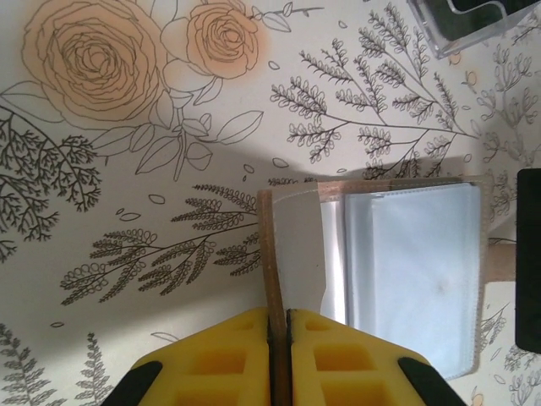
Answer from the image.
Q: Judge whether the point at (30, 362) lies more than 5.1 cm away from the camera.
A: Yes
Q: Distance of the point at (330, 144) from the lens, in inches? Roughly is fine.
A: Somewhere near 5 in.
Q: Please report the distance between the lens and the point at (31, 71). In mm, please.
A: That's 94 mm.
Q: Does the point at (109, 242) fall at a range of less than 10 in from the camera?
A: Yes
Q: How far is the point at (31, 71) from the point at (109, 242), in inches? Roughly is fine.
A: Around 2 in, point to point.
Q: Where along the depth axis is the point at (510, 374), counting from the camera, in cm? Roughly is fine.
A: Looks like 21 cm.
